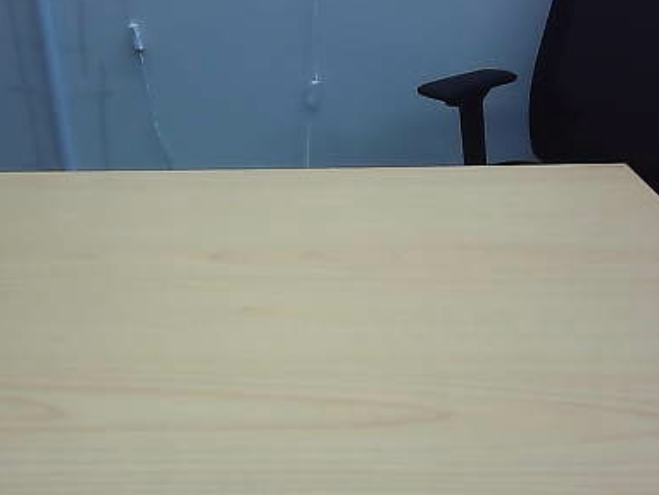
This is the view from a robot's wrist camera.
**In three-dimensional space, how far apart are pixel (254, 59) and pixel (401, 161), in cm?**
approximately 42.7 centimetres

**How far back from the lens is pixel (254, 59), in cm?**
approximately 185.9 centimetres

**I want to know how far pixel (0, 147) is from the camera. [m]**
approximately 1.924 metres

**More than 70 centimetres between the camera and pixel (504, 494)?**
nope

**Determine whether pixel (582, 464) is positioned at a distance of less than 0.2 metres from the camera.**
nope

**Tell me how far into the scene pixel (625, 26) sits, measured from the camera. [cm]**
approximately 159.0 centimetres

